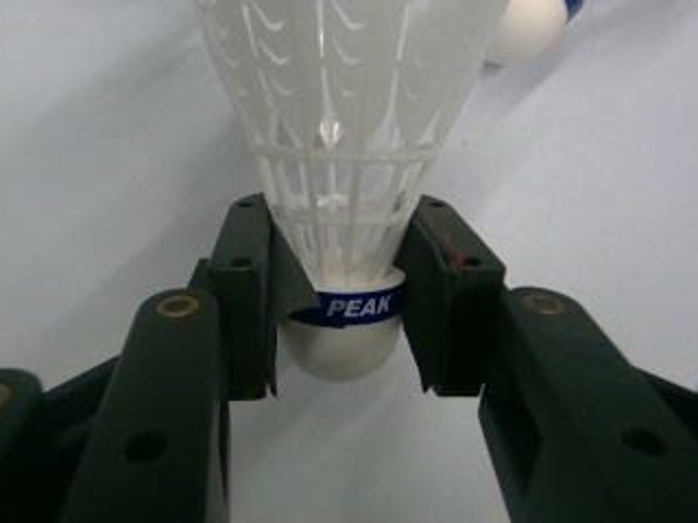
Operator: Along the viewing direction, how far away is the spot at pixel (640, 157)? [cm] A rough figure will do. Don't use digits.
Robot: fifteen centimetres
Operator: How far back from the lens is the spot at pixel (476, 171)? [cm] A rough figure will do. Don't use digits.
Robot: thirteen centimetres
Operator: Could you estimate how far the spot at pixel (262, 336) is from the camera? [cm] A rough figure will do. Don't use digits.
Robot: eight centimetres
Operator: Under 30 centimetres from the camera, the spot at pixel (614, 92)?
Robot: yes
